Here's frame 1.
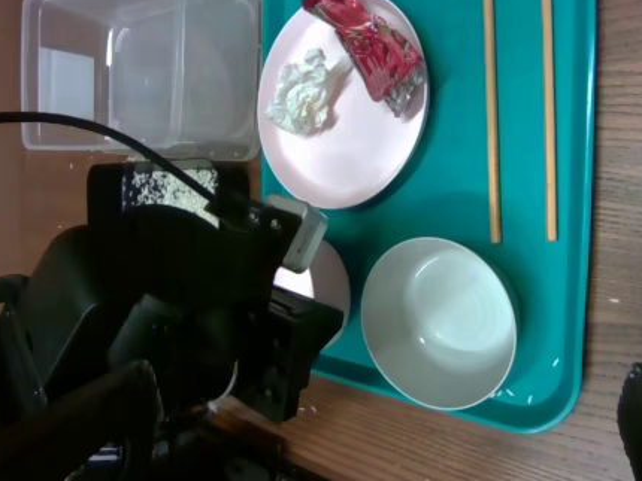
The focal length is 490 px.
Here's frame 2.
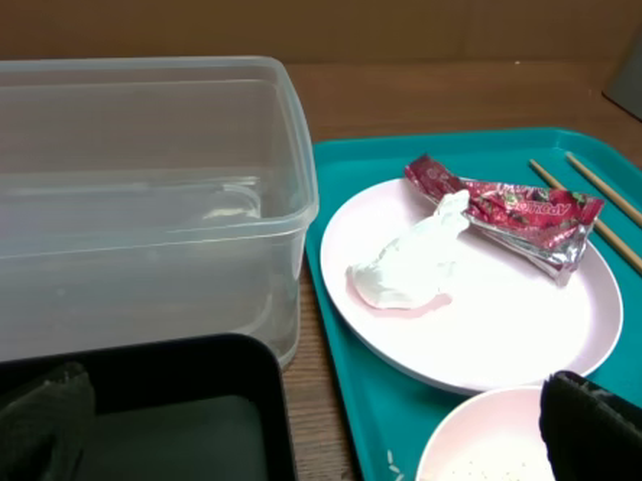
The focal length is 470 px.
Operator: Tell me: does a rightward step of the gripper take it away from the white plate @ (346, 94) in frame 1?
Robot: Yes
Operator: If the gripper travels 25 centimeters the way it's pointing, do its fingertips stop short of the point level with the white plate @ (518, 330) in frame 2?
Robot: No
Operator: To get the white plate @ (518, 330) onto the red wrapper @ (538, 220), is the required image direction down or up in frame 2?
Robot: up
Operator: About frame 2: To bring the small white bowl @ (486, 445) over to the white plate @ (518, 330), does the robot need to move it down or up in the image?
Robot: up
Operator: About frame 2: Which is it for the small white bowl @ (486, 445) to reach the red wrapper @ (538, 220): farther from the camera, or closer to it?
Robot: farther
